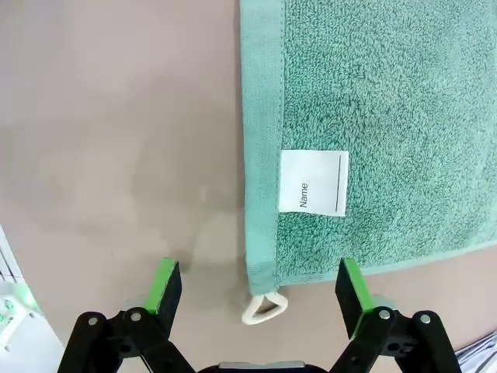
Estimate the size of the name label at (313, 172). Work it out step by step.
Real size ≈ 3.1 cm
Opposite edges: (312, 213), (314, 151)
Apparent size = √((314 - 312)² + (213 - 151)²) = 62 px
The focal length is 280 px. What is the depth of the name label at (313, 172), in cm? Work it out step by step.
Depth = focal length × real size / apparent size = 280 × 3.1 / 62 = 14.0 cm
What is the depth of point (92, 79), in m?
0.11
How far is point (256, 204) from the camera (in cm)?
13.7
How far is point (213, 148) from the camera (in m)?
0.12
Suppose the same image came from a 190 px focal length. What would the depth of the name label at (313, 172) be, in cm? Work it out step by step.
Depth = focal length × real size / apparent size = 190 × 3.1 / 62 = 9.5 cm
